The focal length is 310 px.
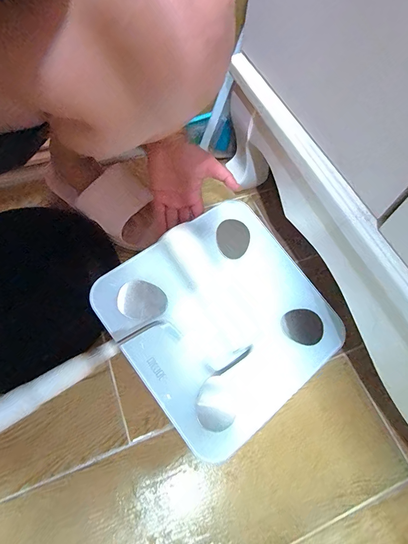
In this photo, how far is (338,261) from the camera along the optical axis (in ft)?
1.102

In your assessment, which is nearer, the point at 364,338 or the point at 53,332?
the point at 364,338

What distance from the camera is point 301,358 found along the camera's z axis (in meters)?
0.402

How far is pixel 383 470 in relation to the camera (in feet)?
1.207

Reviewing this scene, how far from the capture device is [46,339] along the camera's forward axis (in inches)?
17.76

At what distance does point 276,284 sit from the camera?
429mm

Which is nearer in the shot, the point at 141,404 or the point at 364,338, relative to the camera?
the point at 364,338

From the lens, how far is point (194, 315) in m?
0.393

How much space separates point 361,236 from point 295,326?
172 millimetres

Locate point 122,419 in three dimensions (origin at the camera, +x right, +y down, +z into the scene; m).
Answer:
(-0.098, 0.179, 0.381)

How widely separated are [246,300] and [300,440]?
0.591 feet

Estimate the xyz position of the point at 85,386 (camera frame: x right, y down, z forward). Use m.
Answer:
(-0.149, 0.143, 0.394)

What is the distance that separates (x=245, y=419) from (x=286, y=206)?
10.44 inches

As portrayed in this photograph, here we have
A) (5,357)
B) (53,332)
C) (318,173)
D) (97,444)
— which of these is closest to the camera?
(318,173)

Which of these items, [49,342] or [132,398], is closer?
[132,398]

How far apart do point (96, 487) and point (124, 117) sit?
37.4 centimetres

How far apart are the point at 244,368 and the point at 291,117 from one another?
29.2 cm

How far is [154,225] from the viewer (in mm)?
494

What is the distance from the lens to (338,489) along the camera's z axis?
0.357 meters

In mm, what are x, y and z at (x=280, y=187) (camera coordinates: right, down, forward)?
(97, -106, 398)

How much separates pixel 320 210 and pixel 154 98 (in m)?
0.208

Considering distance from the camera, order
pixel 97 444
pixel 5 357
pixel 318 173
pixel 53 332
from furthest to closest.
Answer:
1. pixel 53 332
2. pixel 5 357
3. pixel 97 444
4. pixel 318 173

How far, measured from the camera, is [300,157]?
0.324m
